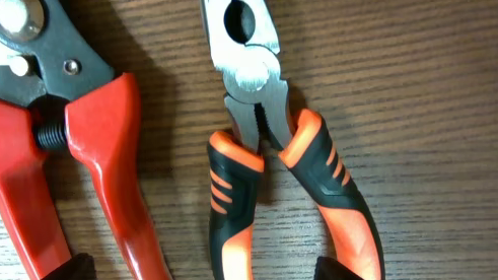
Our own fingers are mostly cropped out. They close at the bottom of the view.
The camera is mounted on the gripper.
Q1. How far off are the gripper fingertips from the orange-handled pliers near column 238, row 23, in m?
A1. I estimate 0.071 meters.

